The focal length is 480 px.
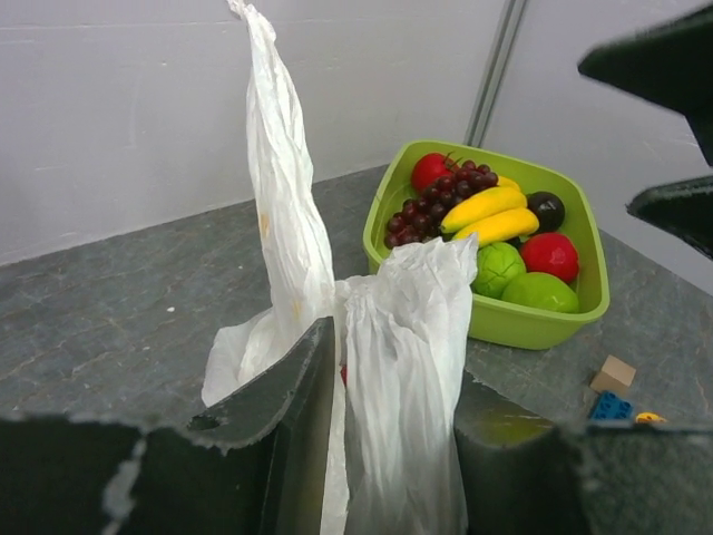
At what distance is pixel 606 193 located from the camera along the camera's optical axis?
78.8 centimetres

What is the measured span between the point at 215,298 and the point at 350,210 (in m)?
0.256

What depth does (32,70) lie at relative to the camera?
0.456 meters

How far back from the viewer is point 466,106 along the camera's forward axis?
0.898m

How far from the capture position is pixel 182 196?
0.626 metres

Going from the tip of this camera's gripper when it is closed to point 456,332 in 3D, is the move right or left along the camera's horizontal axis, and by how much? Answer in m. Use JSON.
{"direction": "right", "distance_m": 0.019}

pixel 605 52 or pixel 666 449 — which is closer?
pixel 666 449

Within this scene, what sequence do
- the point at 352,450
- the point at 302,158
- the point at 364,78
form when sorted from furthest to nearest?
the point at 364,78 → the point at 302,158 → the point at 352,450

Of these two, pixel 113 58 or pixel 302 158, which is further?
pixel 113 58

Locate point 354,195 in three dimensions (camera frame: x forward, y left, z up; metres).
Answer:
(0.744, 0.002, 0.110)

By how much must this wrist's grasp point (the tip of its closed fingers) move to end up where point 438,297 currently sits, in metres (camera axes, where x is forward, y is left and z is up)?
(-0.029, -0.017, 0.012)

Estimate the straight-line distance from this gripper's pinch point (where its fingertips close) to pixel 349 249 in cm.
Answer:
49.0

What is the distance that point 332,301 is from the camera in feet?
0.555

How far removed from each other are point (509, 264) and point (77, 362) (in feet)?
1.496

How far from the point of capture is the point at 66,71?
0.473m

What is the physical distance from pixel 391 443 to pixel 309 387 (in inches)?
0.83

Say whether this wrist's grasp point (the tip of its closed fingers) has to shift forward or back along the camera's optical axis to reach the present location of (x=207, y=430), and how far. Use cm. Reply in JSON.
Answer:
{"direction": "back", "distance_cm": 8.0}

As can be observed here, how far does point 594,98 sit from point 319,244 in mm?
750

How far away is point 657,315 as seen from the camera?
2.027 feet

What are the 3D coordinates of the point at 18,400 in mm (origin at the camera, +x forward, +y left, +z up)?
(415, 286, -113)

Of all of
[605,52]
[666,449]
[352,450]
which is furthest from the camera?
[605,52]

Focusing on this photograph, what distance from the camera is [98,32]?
0.471 m

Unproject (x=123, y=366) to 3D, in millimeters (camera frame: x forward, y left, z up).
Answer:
(454, 216, -92)

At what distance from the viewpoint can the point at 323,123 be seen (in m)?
0.707

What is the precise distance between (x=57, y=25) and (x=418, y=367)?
0.510 metres

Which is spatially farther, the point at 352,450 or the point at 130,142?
the point at 130,142

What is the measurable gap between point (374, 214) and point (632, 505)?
54.0 cm
